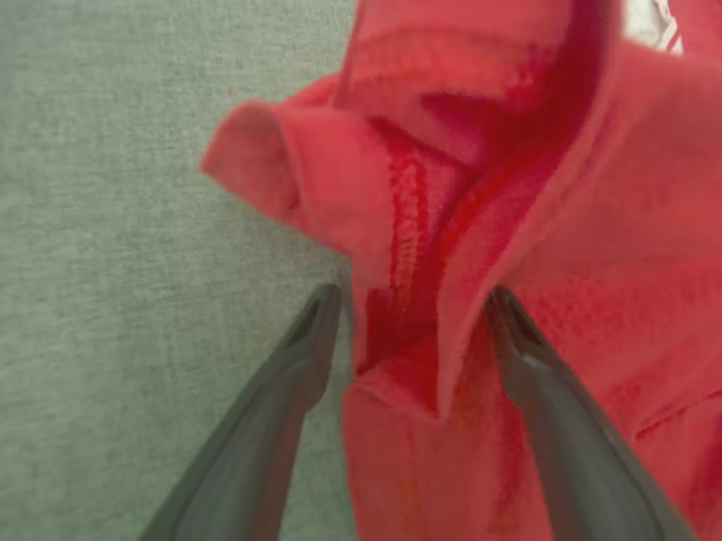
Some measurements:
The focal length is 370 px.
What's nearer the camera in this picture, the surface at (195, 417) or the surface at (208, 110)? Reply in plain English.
The surface at (195, 417) is nearer.

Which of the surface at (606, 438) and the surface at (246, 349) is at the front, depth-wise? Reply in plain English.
Looks like the surface at (606, 438).

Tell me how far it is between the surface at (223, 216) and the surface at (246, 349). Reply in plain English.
Close to 0.037 meters.

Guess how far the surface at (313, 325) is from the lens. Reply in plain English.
About 0.089 meters.

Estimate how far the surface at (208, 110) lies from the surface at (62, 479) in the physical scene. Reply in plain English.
The distance is about 0.100 meters.

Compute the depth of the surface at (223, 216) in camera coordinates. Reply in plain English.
Roughly 0.104 meters.

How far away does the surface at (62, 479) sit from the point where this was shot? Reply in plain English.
Maybe 0.082 meters.

